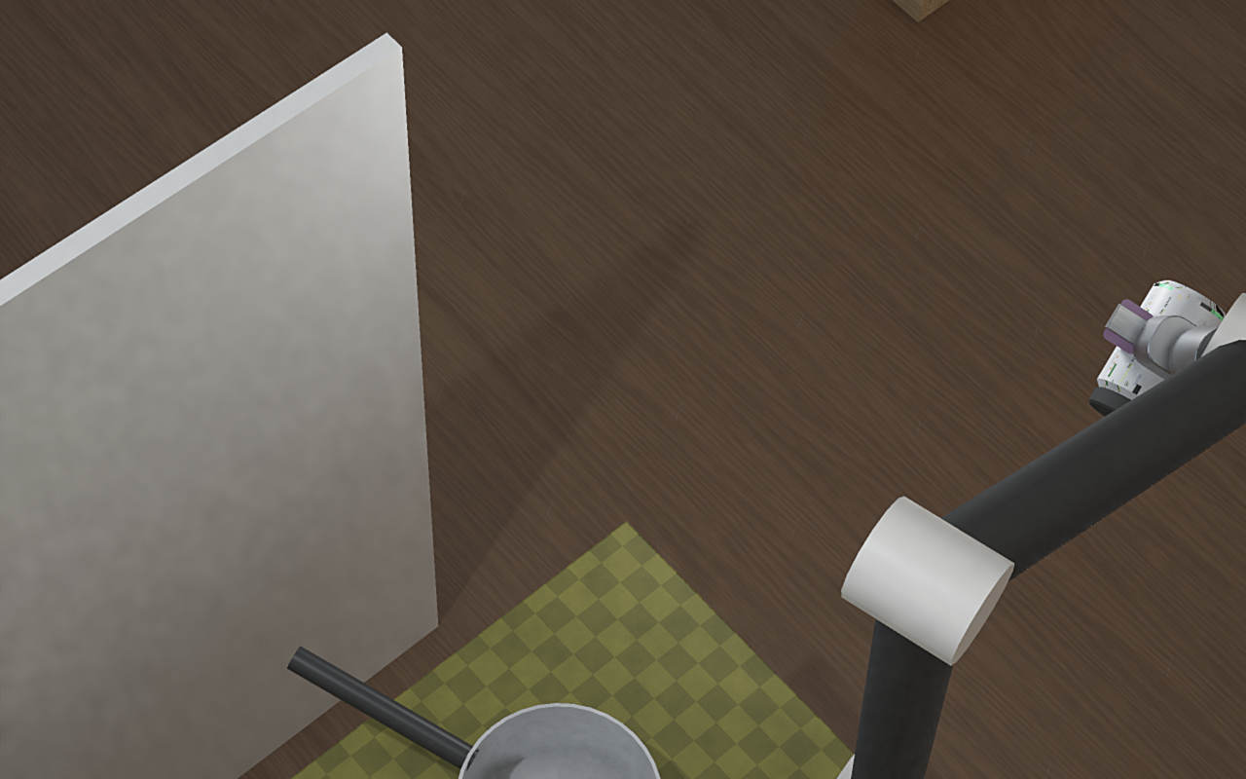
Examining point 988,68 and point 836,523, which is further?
point 988,68

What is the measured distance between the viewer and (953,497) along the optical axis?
3135mm

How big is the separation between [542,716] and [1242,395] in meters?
0.680

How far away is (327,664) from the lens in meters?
2.043

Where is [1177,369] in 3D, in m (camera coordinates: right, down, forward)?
(0.420, -0.015, 1.867)

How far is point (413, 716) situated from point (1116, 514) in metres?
1.359

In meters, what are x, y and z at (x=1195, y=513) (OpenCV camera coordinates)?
(0.729, 0.158, 3.136)

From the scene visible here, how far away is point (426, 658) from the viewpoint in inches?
117.84

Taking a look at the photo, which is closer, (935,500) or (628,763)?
(628,763)

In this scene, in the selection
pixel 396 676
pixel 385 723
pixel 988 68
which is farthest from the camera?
pixel 988 68

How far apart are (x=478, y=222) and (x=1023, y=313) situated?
740 mm

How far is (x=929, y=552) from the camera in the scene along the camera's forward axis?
4.776 ft

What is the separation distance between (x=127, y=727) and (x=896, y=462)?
107.1cm

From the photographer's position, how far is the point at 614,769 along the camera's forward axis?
2.127 meters

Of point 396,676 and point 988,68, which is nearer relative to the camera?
point 396,676

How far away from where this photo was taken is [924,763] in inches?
70.51

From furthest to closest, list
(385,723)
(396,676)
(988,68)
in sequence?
(988,68)
(396,676)
(385,723)

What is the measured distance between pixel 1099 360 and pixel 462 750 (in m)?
1.473

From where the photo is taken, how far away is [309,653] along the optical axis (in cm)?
204.4

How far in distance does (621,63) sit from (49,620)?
144.5 cm

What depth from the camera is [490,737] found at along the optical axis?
2.050 metres

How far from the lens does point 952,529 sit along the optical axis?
1.477m

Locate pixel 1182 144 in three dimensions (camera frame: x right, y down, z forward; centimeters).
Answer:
(78.0, -34.1, 343.7)
